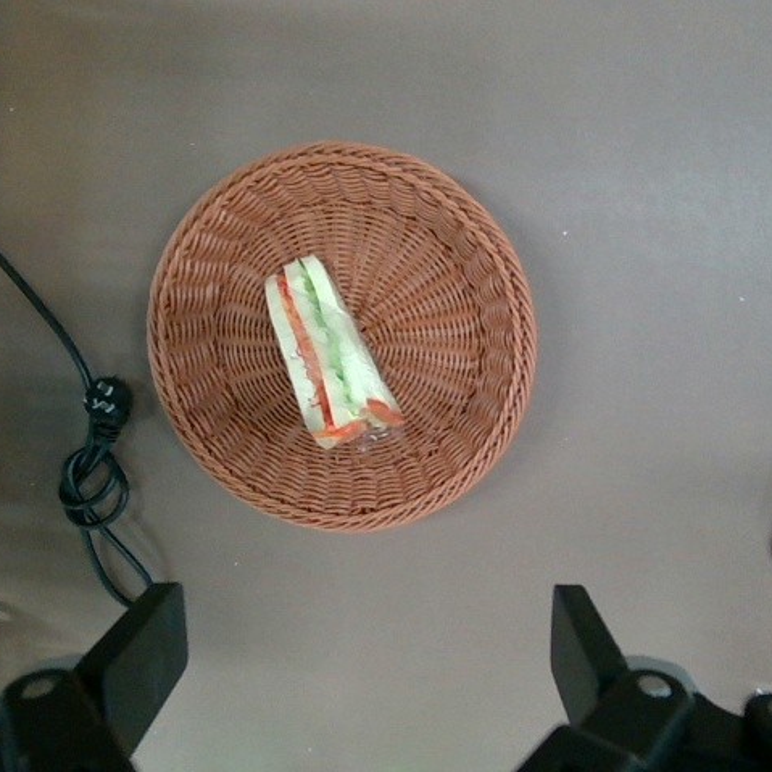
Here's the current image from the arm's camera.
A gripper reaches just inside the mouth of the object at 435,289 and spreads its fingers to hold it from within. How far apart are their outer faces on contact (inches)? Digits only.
10.8

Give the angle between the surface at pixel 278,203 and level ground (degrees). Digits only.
61

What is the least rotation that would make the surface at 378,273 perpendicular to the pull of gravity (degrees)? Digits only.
4

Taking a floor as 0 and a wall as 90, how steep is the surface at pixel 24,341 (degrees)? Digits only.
0

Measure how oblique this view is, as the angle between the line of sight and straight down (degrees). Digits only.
14

